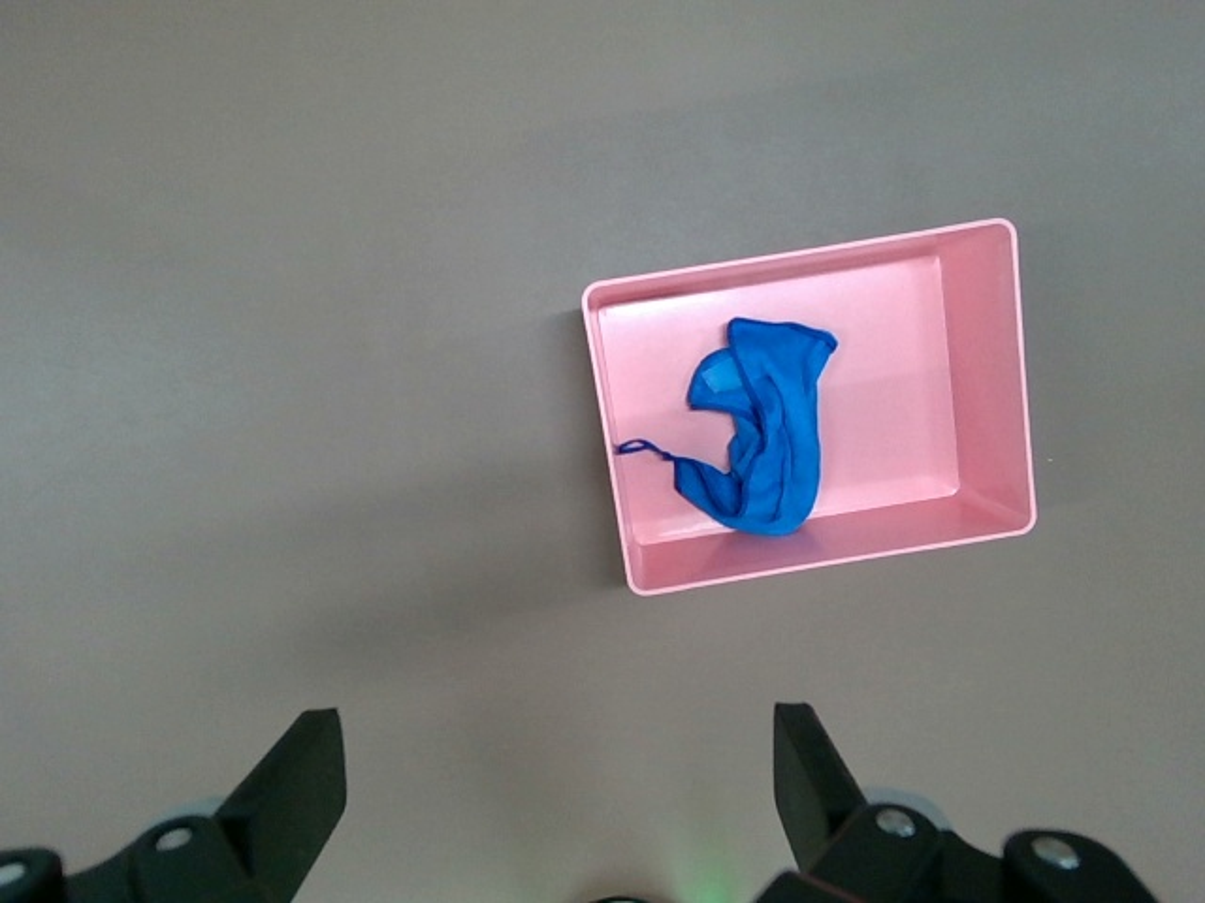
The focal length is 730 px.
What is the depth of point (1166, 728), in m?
0.69
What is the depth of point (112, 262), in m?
0.62
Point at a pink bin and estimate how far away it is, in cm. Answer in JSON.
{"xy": [980, 396], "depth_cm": 60.1}
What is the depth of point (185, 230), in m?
0.62
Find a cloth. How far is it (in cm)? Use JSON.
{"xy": [763, 443], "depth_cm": 61.8}
